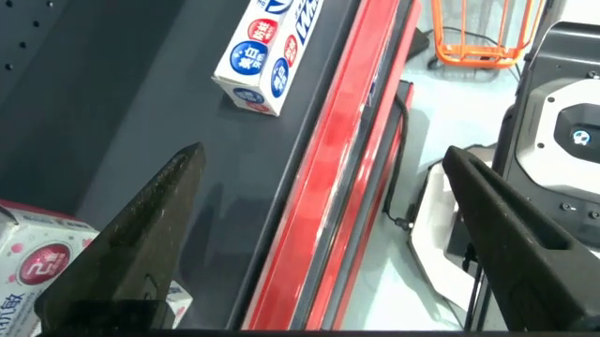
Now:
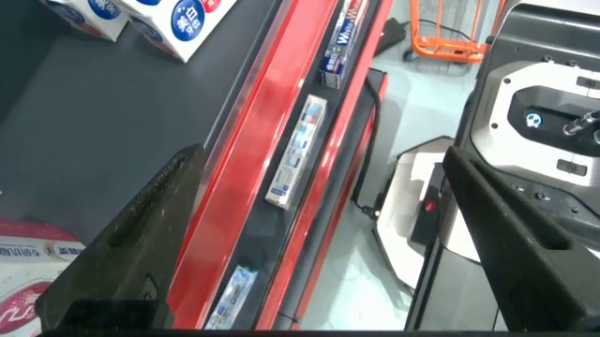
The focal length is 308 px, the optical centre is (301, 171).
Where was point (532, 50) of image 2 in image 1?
[574, 66]
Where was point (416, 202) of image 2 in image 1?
[451, 213]
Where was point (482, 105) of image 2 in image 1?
[526, 124]
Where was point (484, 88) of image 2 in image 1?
[526, 106]
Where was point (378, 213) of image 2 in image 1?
[412, 225]
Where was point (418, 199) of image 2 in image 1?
[452, 210]
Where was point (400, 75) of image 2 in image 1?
[426, 83]
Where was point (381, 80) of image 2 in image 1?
[407, 90]
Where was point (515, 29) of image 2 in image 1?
[555, 46]
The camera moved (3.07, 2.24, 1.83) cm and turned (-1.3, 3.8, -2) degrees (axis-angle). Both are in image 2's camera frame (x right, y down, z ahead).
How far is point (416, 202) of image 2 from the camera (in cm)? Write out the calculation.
Same point in image 1: (451, 213)
Lens distortion: small
Without the rotation = (451, 213) rotated by (1.3, -3.8, 2) degrees = (425, 209)
Shift in x = 425 - 416 = 9 px, too small to triangulate
Depth by eye ~ 82.6 cm
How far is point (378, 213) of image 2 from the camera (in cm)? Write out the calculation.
Same point in image 1: (412, 225)
Lens distortion: small
Without the rotation = (412, 225) rotated by (1.3, -3.8, 2) degrees = (387, 220)
Shift in x = 387 - 378 = 9 px, too small to triangulate
Depth by eye ~ 84.0 cm
